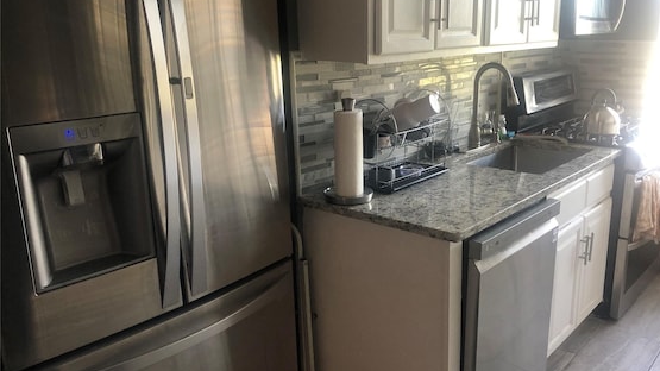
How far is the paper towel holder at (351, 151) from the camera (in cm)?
206.4
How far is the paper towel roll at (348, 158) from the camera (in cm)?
202.9
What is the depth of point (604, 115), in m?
3.113
